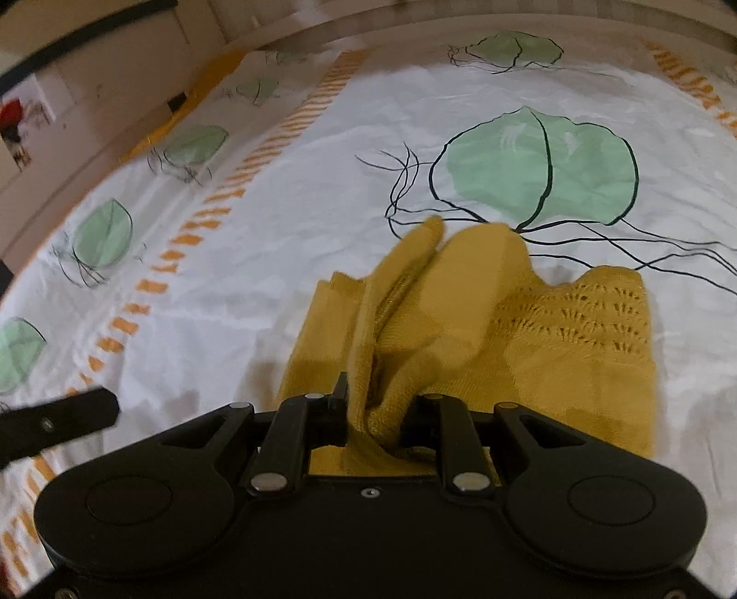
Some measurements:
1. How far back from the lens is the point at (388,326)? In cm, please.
14.2
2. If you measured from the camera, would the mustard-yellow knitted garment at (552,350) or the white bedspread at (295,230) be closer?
mustard-yellow knitted garment
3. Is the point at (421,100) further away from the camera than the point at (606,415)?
Yes.
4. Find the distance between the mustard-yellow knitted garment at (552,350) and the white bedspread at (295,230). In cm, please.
26.7
